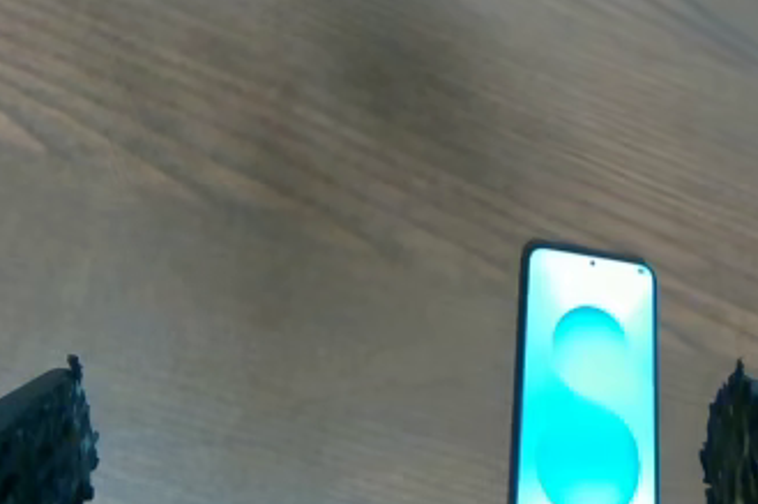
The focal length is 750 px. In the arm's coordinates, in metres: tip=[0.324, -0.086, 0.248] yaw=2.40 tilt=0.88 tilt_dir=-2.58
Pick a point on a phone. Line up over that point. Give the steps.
Phone: pixel (584, 440)
Going straight down, the gripper lands at: (227, 445)
Offset right in the image ≈ 0.167 m
Offset up in the image ≈ 0.004 m
Image right, in the arm's axes = (cos(yaw), sin(yaw)) = (cos(2.40), sin(2.40)) = (-0.737, 0.675)
Image up, in the arm's axes = (-sin(yaw), cos(yaw)) = (-0.675, -0.737)
Move = offset right * image right + offset up * image up = 0.167 * (-0.737, 0.675) + 0.004 * (-0.675, -0.737) = (-0.126, 0.110) m
Target = tip + move = (0.324, -0.086) + (-0.126, 0.110) = (0.198, 0.024) m
Length of the move = sqrt((-0.126)^2 + 0.110^2) = 0.167 m
Lined up already (within 0.02 m)? 0.167 >= 0.02, so no
